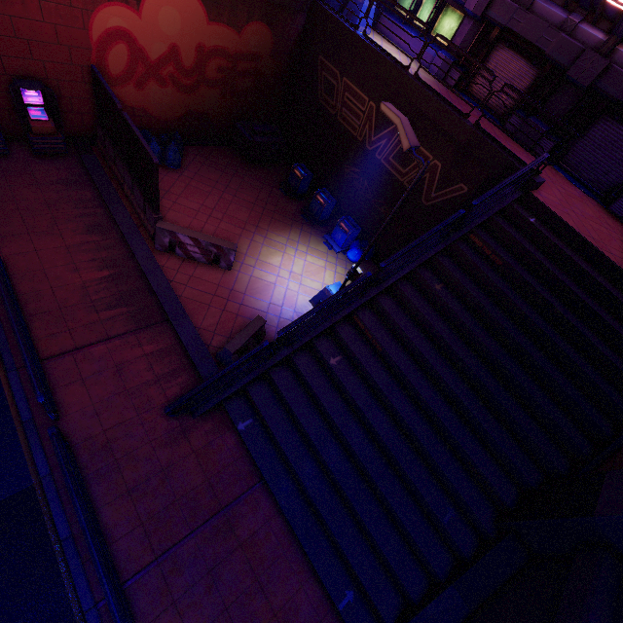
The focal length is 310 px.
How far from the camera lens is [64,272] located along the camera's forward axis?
28.3 feet

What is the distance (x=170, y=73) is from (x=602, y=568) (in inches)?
702

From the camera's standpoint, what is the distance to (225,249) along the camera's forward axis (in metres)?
10.2

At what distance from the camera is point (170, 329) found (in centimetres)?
880

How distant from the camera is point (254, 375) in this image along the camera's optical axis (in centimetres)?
796

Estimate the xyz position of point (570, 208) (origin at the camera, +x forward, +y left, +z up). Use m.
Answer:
(9.76, -8.13, 3.22)

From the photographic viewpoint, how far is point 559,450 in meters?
7.29

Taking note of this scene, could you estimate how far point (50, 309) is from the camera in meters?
7.95

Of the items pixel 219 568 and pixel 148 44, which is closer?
pixel 219 568

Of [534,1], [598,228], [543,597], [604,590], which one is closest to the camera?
[604,590]

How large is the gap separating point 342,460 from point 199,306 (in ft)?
19.6

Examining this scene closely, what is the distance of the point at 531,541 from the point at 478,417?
2.46 m

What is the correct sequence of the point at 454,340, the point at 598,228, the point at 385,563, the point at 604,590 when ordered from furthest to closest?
the point at 598,228
the point at 454,340
the point at 385,563
the point at 604,590

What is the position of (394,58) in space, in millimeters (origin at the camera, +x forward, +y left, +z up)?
(11133, -2975, 9028)

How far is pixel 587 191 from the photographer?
462 inches

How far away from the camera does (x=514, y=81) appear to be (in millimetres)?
12539

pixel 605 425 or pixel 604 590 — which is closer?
pixel 604 590

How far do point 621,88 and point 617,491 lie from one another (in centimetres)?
1240

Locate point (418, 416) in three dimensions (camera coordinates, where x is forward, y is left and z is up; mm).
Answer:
(7742, -2649, -2601)

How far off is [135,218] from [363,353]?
879 centimetres

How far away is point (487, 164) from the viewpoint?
9.80 m

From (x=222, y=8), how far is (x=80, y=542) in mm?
16115

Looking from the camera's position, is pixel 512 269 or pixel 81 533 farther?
pixel 512 269
